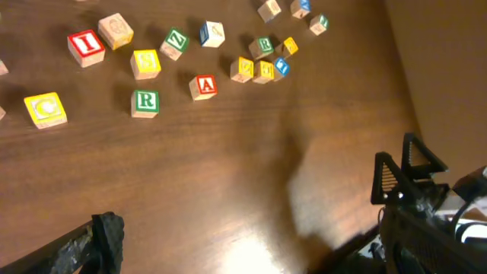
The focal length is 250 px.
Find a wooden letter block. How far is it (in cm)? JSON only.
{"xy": [44, 106], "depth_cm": 27.1}
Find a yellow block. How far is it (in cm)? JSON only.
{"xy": [146, 56], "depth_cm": 34.5}
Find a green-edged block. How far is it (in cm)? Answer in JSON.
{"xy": [176, 39], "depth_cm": 37.6}
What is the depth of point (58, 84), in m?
0.306
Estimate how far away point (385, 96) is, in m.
0.779
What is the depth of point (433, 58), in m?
0.845
